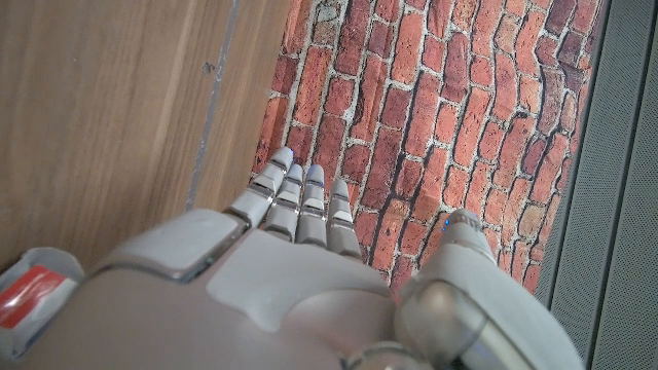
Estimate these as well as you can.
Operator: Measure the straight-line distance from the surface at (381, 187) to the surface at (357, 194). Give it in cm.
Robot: Estimated: 6.2 cm.
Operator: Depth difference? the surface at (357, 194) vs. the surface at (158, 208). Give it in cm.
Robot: Just about 34.1 cm.
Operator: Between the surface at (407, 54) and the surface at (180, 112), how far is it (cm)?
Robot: Around 52.3 cm.
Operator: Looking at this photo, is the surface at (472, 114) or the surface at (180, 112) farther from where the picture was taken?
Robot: the surface at (472, 114)
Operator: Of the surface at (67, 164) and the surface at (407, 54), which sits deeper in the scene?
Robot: The surface at (407, 54), by depth.
